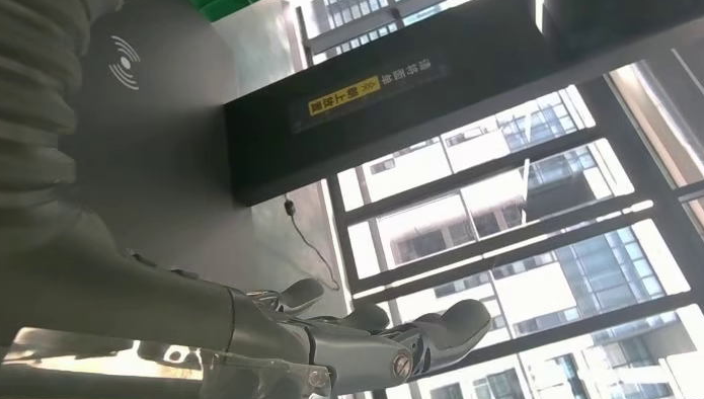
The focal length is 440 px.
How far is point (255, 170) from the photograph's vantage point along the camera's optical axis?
0.526 m

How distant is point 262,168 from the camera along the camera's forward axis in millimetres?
523

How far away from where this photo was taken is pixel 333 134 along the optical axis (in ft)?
1.660

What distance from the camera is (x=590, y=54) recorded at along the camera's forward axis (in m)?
0.440

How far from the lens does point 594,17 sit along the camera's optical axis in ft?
1.479

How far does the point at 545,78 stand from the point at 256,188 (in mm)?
343

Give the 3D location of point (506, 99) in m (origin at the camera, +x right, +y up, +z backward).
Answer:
(0.166, 0.107, -0.460)

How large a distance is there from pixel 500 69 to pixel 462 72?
4.1 cm

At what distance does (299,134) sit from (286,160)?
0.036 m

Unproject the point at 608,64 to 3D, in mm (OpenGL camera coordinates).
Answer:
(271, 143, -447)

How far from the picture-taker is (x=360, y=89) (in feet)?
1.684

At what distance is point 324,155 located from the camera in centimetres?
50.1

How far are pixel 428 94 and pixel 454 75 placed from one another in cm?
3.5

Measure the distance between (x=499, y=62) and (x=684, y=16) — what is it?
18.4 centimetres

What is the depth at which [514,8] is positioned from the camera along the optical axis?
484mm

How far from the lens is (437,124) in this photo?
0.475 m

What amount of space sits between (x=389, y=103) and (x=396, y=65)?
0.168 feet

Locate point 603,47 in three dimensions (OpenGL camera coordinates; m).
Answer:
(0.260, 0.158, -0.437)
